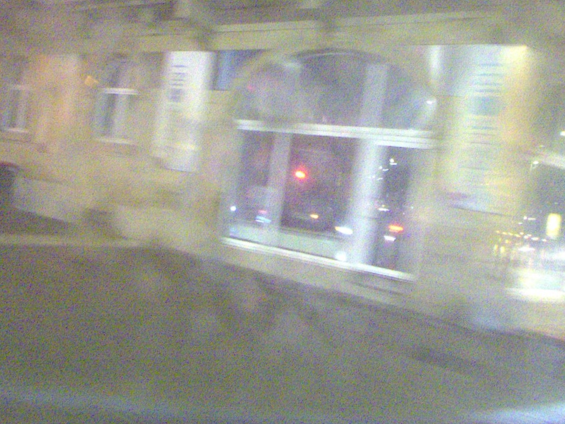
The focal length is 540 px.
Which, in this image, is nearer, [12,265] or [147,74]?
[12,265]

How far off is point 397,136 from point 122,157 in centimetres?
585

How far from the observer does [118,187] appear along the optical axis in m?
11.2

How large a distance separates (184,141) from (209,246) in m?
2.03

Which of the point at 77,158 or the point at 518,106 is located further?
the point at 77,158

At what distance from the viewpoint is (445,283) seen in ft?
24.8

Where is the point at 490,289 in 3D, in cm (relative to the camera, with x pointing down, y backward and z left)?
(104, -748, -288)

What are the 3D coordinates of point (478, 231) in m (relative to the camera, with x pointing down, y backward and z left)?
(0.25, -7.35, -2.67)

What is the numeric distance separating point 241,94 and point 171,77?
5.61 ft

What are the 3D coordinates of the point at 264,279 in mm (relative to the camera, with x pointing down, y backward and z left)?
(1042, -8678, 286)

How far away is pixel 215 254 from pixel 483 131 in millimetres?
4946

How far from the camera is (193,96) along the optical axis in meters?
10.2

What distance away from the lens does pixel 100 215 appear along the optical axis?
38.1 feet

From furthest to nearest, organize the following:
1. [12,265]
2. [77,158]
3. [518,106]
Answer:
[77,158] → [518,106] → [12,265]

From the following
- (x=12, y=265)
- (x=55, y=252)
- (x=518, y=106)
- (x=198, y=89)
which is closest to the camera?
(x=12, y=265)

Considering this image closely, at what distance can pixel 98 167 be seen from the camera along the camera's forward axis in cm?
1161

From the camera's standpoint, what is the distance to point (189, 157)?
10.2 meters

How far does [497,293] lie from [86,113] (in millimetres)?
9059

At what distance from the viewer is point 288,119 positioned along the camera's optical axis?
9353 mm

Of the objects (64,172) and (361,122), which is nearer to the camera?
(361,122)

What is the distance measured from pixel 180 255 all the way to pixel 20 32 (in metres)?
7.66

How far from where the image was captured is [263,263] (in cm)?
919

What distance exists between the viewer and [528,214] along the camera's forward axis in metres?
7.78
